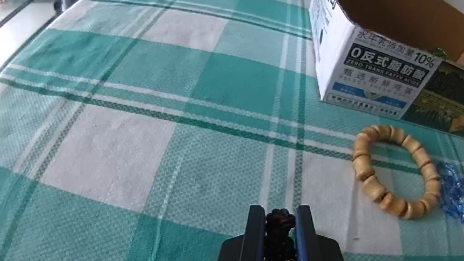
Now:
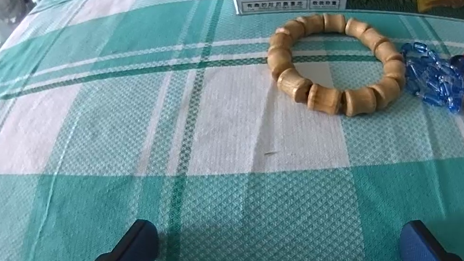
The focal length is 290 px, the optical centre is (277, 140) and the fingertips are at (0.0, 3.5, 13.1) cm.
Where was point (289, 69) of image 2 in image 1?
[373, 175]
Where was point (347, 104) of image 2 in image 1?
[407, 211]
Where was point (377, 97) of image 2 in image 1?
[425, 210]
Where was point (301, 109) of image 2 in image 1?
[373, 207]
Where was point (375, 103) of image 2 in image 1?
[423, 214]
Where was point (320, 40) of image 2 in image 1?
[383, 147]
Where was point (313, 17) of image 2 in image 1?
[385, 128]
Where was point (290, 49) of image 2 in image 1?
[369, 155]
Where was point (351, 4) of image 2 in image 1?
[405, 117]
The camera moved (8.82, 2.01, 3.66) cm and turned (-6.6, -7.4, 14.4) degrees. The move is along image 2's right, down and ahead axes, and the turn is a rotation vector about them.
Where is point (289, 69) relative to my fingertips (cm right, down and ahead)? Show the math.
Match in image 1: (373, 175)
Lens distortion: small
Without the rotation = (373, 175) rotated by (6.6, 7.4, -14.4) degrees = (418, 112)
Disparity in x = 418 - 289 = 129 px
Pixels from centre = 418 - 277 = 141 px
Depth = (focal length * move right - pixels from centre * move ahead) / disparity = (290 * 8.82 - 141 * 3.66) / 129 = (2557.8 - 516.06) / 129 = 2041.74 / 129 = 15.8 cm
Right of the camera = (x - centre x) * depth / focal length = (289 - 277) * 15.8 / 290 = 0.7 cm
Down from the camera = (y - centre y) * depth / focal length = (69 - 140) * 15.8 / 290 = -3.9 cm
From the fingertips = (right, down, depth) - fingertips = (0.7, -3.9, 15.8) - (0.0, 3.5, 13.1) = (0.7, -7.4, 2.7) cm
Between the fingers? no
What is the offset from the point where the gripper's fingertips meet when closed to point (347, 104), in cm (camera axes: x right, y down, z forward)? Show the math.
Match in image 1: (407, 211)
Lens distortion: too large to triangulate
Estimated depth ~ 13.9 cm
Right of the camera ~ 3.5 cm
Down from the camera ~ -1.8 cm
From the fingertips = (right, down, depth) - fingertips = (3.5, -1.8, 13.9) - (0.0, 3.5, 13.1) = (3.5, -5.3, 0.8) cm
Between the fingers? no
